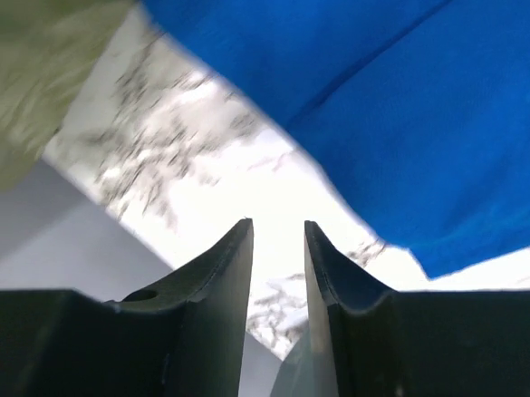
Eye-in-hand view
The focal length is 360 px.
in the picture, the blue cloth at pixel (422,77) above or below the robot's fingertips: above
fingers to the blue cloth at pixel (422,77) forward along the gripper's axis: 0.04 m
